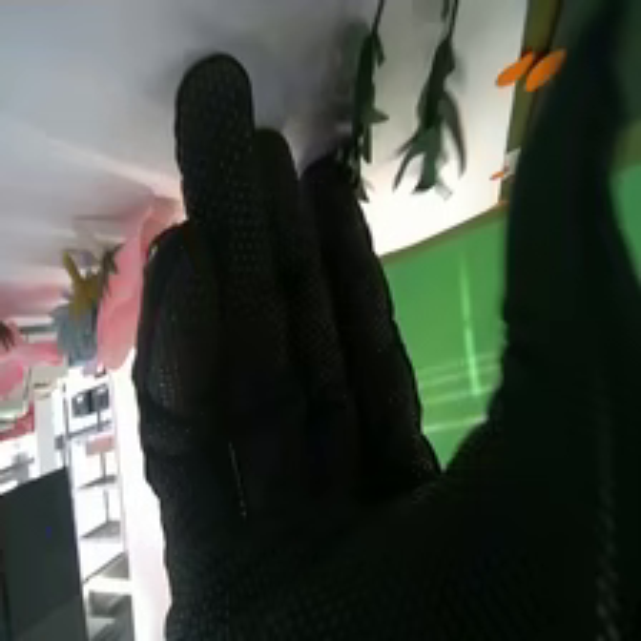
Measured from the camera, pixel (64, 542) is 66.7 centimetres away.
The depth of pixel (127, 287) is 12.6 centimetres.
Measured from the camera, pixel (38, 153) is 9.9 centimetres away.
As far as I can tell, pixel (333, 47) is 9.0 centimetres from the camera.
The camera sees pixel (50, 539) at a depth of 64.6 centimetres.
